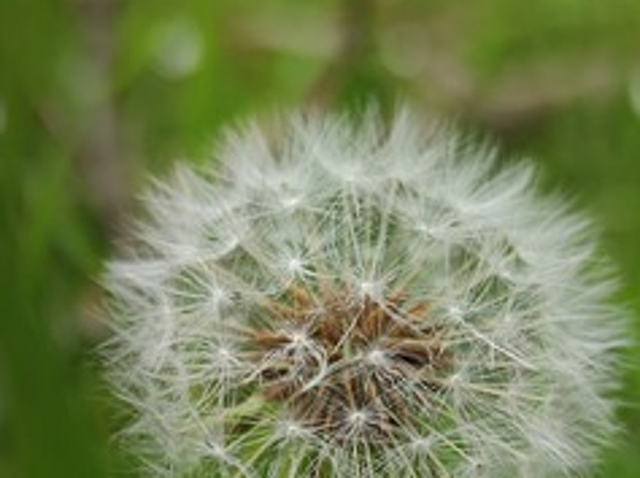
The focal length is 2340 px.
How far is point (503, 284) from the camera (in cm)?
21.7
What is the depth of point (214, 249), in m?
0.219
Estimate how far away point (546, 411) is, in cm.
20.8
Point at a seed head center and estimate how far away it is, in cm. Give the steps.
Location: (347, 360)
Opposite edges: (252, 338), (438, 379)
Span in the image = √((438 − 252)² + (379 − 338)²) = 190 px
Real span ≈ 1.6 cm
Distance from the camera = focal length × real span / span in the image = 2340 × 1.6 / 190 = 19.7 cm
